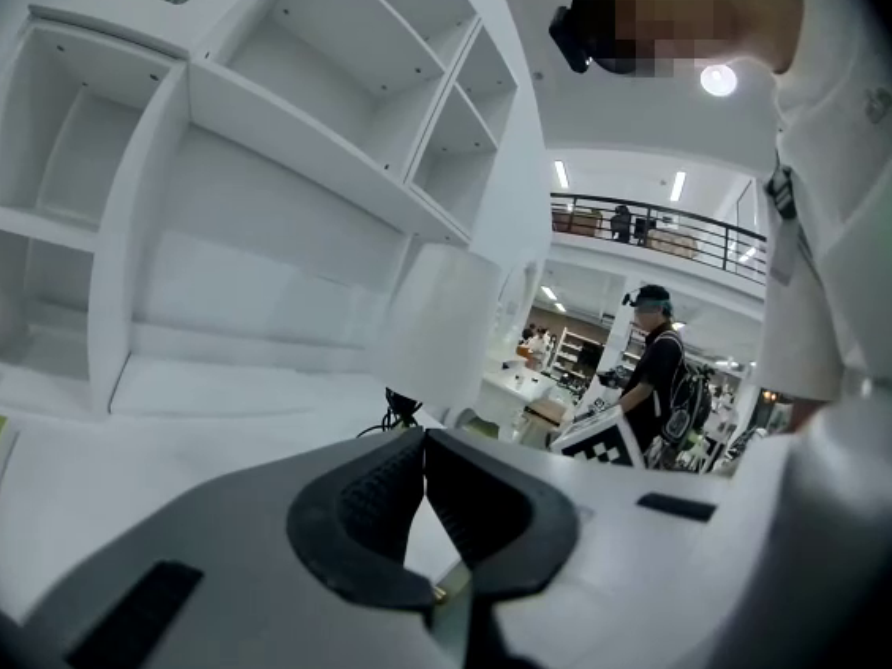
The span of the lamp shade from edge to edge is 12.3 cm.
Lengthwise, the lamp shade comes in at around 17.2 cm.
The lamp shade is at a depth of 25.4 cm.
